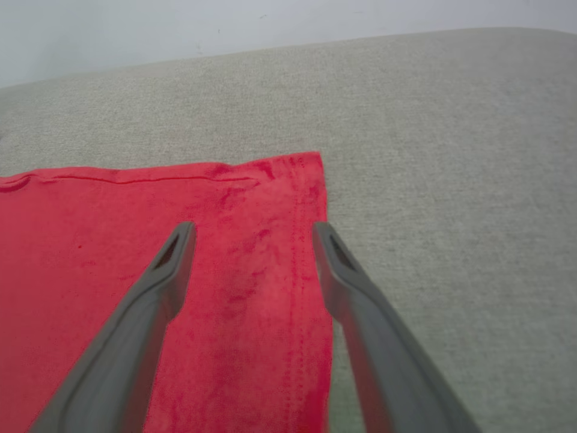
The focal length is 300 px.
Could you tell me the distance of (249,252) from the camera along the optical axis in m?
0.15

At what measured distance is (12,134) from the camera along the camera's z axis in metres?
0.24

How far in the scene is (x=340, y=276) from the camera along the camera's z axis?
85 millimetres

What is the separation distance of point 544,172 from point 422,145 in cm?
6.6

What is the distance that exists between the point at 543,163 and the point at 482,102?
0.204ft

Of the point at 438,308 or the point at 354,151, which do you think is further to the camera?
the point at 354,151

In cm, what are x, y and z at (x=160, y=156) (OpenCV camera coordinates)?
(-9.1, -4.3, 19.9)

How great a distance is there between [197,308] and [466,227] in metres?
0.14

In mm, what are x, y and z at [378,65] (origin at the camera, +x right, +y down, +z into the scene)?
(77, -131, 263)

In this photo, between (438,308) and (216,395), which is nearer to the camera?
(216,395)

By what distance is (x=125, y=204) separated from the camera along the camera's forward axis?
0.558 ft

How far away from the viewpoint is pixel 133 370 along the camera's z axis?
57 millimetres

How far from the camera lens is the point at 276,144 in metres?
0.20

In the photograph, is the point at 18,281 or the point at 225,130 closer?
the point at 18,281

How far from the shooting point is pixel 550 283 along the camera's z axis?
0.14 m

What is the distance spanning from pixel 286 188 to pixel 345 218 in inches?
1.44

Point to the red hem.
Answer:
(306, 252)

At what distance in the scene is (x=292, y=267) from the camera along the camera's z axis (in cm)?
14.6
